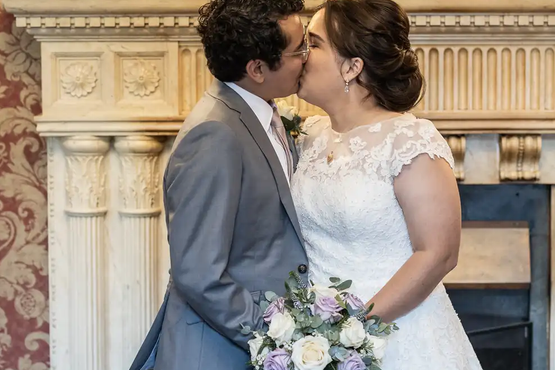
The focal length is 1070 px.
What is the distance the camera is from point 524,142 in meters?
3.47

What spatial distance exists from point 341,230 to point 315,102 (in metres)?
0.34

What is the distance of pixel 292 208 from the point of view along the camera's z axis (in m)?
2.67

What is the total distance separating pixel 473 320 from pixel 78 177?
1.42 metres

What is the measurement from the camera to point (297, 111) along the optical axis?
3297mm

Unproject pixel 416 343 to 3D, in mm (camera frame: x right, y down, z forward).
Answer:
(338, 387, 2584)

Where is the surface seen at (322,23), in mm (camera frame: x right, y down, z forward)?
(112, -401, 2672)

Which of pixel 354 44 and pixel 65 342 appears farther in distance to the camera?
pixel 65 342

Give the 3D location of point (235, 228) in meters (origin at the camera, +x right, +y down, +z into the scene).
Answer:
(-0.10, 0.11, 2.59)

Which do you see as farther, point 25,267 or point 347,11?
point 25,267

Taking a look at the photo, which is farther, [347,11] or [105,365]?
[105,365]

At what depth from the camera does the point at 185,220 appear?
8.30 feet

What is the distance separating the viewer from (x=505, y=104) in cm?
344

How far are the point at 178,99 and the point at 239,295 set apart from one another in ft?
3.78

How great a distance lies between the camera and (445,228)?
253 centimetres

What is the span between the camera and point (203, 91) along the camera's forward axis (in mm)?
3534

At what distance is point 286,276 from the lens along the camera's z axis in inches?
104

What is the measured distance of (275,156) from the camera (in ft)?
8.79

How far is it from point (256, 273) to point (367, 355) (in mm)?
390

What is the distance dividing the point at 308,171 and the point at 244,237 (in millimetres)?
265

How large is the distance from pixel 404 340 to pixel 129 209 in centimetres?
130
